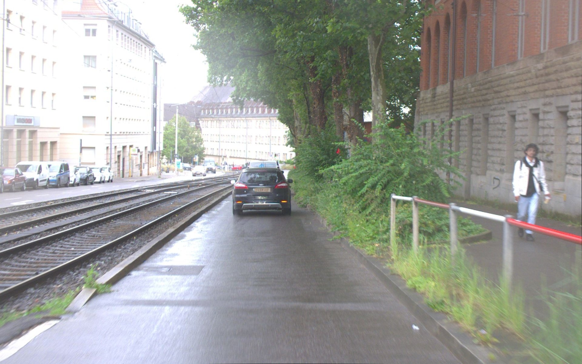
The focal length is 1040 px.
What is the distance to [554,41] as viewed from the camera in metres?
27.4

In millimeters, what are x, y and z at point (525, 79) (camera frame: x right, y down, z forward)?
(6556, -2709, 28794)

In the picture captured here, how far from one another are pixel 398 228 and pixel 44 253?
6.44m

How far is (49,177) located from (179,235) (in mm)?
46600

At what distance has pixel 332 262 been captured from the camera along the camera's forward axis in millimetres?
16650

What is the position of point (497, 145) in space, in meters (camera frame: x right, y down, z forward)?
(6.53, -1.01, 32.56)

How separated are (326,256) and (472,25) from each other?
2395cm

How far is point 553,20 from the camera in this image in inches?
1080

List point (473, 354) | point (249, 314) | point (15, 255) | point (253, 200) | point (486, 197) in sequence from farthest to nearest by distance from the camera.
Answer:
point (486, 197) → point (253, 200) → point (15, 255) → point (249, 314) → point (473, 354)

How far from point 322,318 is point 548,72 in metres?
17.2

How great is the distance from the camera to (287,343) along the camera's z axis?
30.1 ft

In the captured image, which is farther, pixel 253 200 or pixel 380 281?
pixel 253 200

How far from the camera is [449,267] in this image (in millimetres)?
12067

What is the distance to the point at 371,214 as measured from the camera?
67.6 feet

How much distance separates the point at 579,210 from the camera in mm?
22859

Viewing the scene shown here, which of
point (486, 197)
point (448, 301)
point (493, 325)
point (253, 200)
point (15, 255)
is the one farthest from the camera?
point (486, 197)

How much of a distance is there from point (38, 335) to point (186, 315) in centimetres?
176

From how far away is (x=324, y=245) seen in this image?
19.6 metres

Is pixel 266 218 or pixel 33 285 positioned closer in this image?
pixel 33 285

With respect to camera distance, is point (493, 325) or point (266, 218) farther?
point (266, 218)

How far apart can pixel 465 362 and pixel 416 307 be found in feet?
9.39

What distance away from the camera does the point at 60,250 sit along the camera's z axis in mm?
19754

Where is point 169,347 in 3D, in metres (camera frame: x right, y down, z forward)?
(-1.02, 1.44, 8.91)
